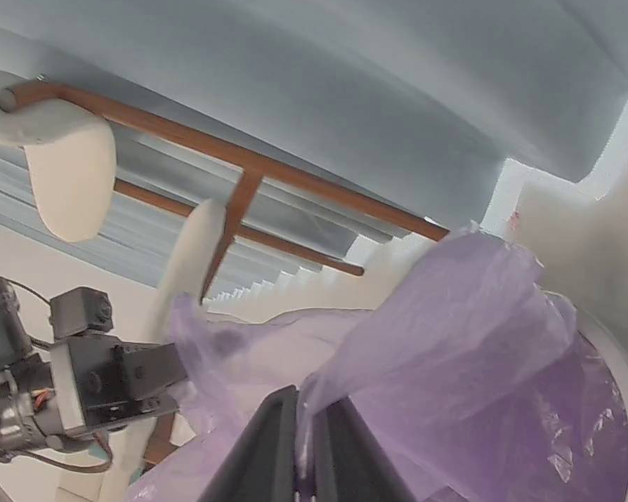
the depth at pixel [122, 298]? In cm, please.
280 centimeters, roughly.
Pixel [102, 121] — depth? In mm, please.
I'd estimate 415 millimeters.
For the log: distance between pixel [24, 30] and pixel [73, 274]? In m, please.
Roughly 2.96 meters.
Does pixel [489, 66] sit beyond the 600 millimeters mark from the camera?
No.
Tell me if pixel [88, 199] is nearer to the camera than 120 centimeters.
Yes.
